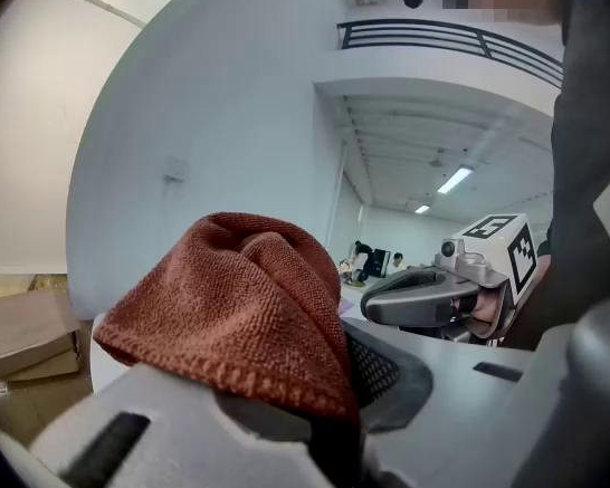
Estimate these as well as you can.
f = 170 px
The range from the camera to pixel (312, 192) is one hundred fifty-four centimetres.
The scene depth at pixel (299, 139) is one hundred seventeen centimetres.
The scene depth at pixel (440, 171) is two hundred eleven centimetres.
The distance from the camera to pixel (466, 160) is one hundred fifty-seven centimetres.
Pixel (324, 303) lies at roughly eight centimetres from the camera.
Pixel (287, 284) appears at a camera distance of eight centimetres.
Pixel (425, 159) is at a depth of two hundred centimetres.
